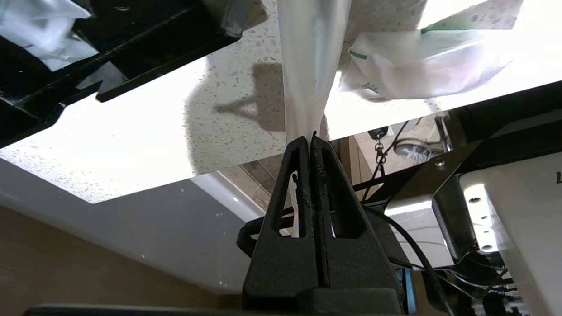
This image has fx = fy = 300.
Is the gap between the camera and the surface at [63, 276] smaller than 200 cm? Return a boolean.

True

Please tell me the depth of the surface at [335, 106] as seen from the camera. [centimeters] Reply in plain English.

The depth is 20.6 cm.

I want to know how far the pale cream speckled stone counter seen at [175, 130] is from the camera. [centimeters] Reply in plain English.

23.8 cm.

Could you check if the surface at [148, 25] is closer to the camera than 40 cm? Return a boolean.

True

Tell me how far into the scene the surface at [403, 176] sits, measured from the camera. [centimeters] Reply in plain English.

Maybe 33.9 cm.

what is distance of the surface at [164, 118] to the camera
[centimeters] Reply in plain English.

Its depth is about 22.8 cm.

